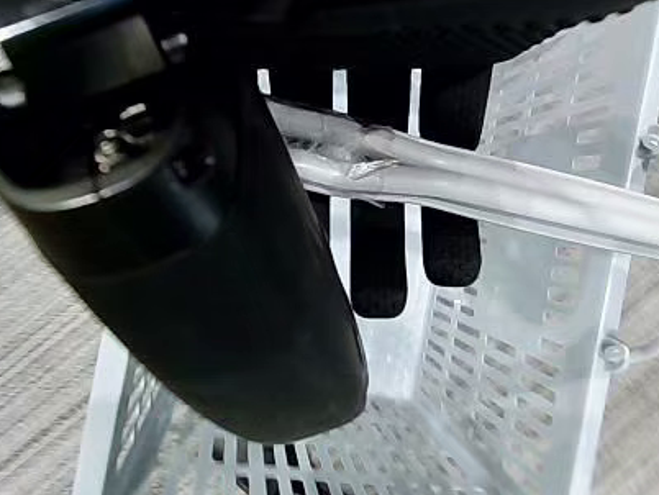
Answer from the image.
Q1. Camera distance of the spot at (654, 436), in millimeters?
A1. 570

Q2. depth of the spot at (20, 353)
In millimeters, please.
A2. 650

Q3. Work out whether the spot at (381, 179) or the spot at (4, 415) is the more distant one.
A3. spot at (4, 415)

